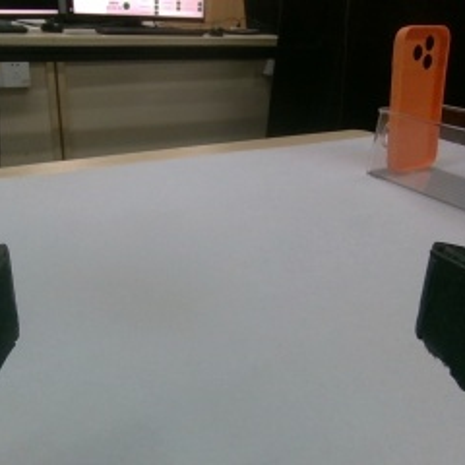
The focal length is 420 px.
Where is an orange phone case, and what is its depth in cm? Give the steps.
Location: (421, 41)
Opposite edges: (409, 168), (423, 26)
Span in pixels = sqrt((423 - 409)**2 + (168 - 26)**2) = 143 px
Actual span ~ 15.2 cm
Depth = focal length * actual span / span in pixels = 420 * 15.2 / 143 = 44.6 cm
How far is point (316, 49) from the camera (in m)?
1.419
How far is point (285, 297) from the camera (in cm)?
26.9
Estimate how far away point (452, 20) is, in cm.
109.5
